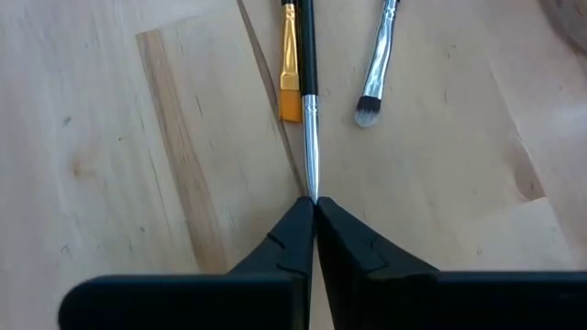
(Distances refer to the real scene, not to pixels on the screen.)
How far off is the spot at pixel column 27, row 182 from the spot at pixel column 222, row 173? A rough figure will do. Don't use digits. sixty-eight millimetres
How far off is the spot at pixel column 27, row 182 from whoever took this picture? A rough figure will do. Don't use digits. one hundred four millimetres
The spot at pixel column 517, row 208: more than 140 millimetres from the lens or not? nope
